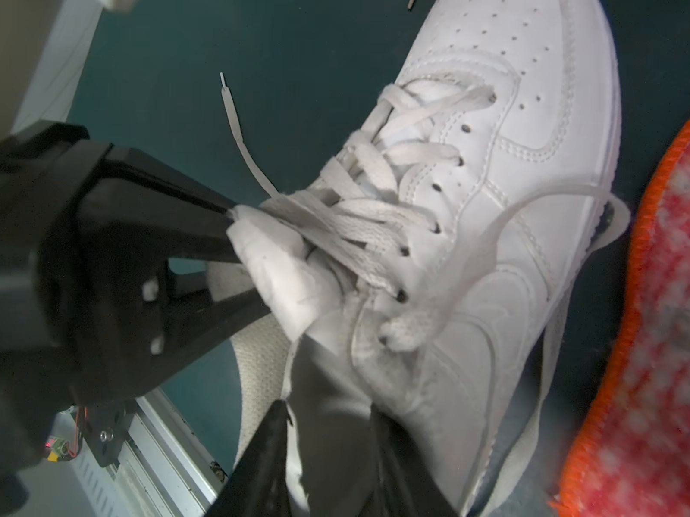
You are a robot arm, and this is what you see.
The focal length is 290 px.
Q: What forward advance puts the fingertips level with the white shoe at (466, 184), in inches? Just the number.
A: 1.6
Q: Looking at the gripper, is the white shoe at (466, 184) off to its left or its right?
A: right
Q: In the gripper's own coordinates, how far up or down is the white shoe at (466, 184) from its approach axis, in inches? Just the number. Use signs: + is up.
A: 2.5
